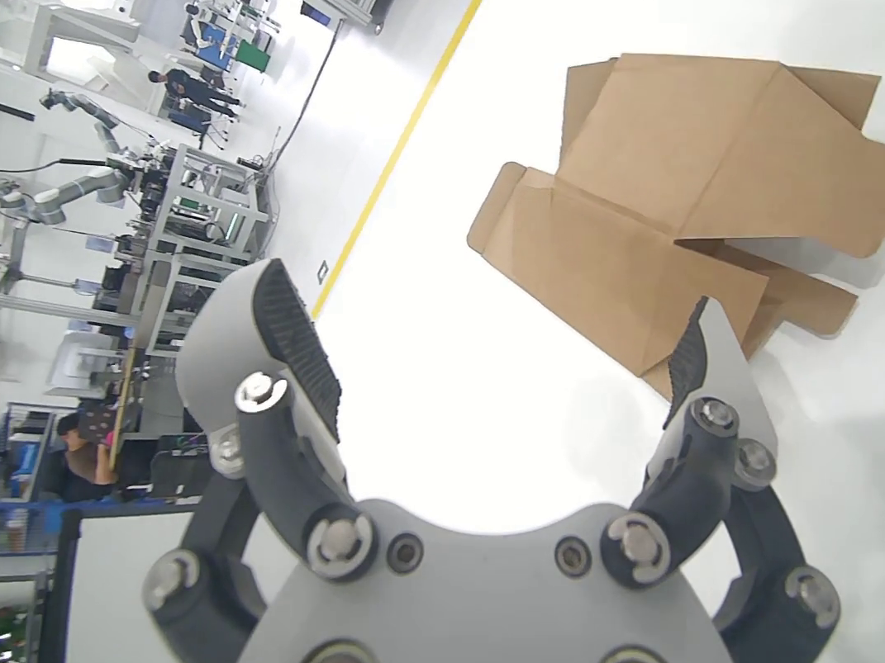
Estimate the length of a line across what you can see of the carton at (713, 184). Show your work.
Physical size ~ 15.0 cm
Endpoints: (601, 348), (795, 67)
Size in pixels = sqrt((795 - 601)**2 + (348 - 67)**2) = 341 px
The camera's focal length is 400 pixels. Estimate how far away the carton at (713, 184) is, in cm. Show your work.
Depth = focal length * physical size / size in pixels = 400 * 15.0 / 341 = 17.6 cm
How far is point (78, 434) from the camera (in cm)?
279.4
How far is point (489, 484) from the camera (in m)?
0.27
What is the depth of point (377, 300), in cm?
43.9
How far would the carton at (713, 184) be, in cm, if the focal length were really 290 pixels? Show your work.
Depth = focal length * physical size / size in pixels = 290 * 15.0 / 341 = 12.8 cm
